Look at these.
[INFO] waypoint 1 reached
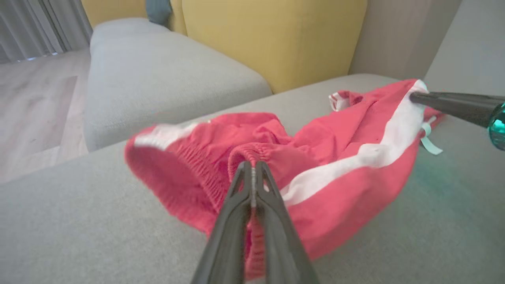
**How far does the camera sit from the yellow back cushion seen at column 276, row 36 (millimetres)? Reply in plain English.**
Roughly 606 millimeters.

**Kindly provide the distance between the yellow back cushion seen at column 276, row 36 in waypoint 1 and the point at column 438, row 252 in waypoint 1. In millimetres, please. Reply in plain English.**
639 millimeters

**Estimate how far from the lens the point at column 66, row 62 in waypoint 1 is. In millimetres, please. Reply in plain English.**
Roughly 2087 millimeters from the viewpoint.

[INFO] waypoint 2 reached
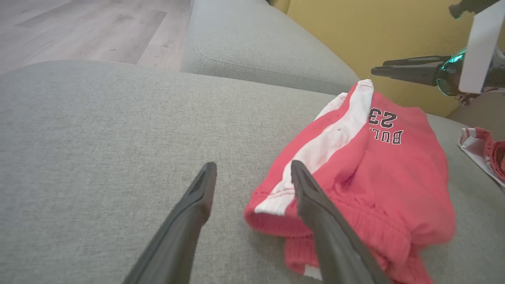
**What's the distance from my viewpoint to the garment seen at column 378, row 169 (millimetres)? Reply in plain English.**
About 150 millimeters from the camera.

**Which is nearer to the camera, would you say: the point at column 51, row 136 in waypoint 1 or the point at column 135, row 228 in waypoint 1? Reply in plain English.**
It's the point at column 135, row 228 in waypoint 1.

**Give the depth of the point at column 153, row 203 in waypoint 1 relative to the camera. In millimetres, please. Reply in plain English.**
Approximately 229 millimeters.

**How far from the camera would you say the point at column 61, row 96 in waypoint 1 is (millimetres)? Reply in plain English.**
I'd say 1375 millimeters.

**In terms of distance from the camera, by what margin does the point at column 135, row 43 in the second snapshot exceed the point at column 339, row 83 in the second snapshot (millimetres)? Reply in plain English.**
By about 608 millimeters.

